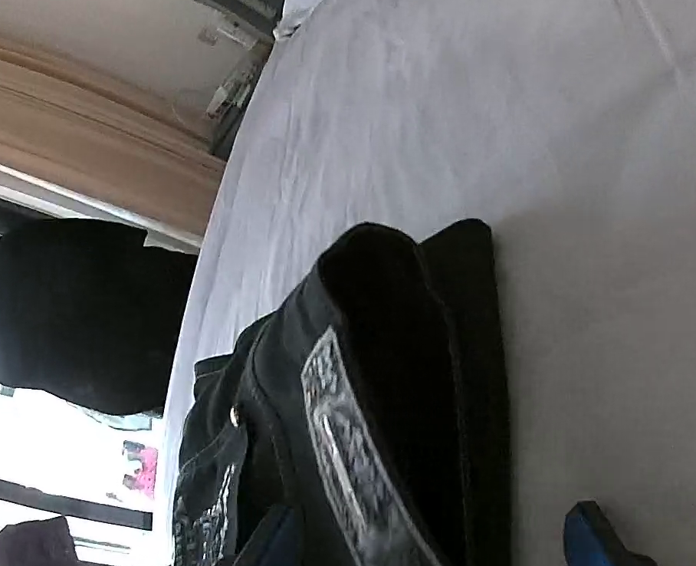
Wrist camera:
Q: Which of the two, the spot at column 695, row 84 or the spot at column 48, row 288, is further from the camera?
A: the spot at column 48, row 288
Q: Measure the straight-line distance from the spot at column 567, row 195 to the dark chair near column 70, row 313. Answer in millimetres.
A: around 1191 mm
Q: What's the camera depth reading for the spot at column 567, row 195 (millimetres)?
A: around 164 mm
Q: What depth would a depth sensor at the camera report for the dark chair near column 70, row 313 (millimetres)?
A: around 1054 mm
